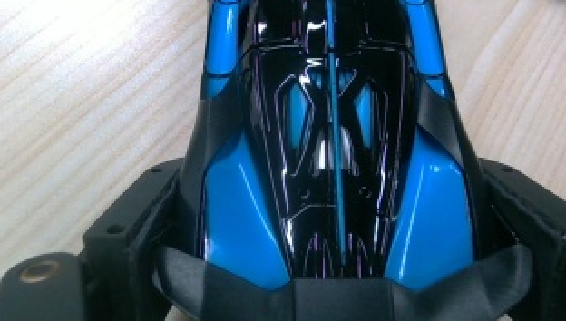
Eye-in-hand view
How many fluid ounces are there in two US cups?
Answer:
Two US cups hold 16 US fluid ounces.
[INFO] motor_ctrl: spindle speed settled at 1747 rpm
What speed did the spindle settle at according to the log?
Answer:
The spindle settled at 1747 rpm.
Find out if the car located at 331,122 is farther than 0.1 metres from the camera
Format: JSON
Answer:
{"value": false}
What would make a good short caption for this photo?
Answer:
Toy car between gripper jaws
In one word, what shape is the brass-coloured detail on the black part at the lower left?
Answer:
Round
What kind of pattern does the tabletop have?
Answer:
Pale wood grain
